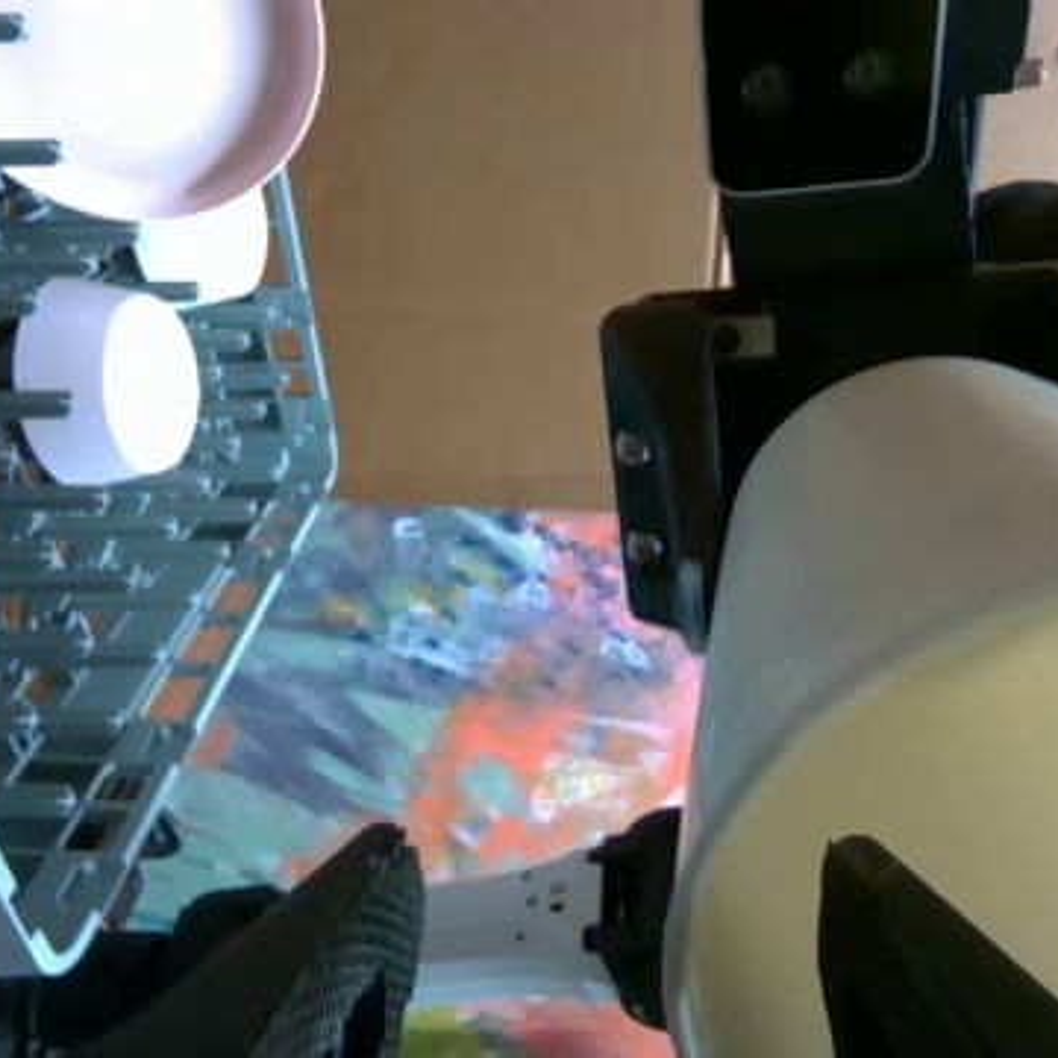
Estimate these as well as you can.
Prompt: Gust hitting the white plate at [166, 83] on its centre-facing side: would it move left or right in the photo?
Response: left

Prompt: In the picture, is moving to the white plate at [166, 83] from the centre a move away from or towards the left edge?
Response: towards

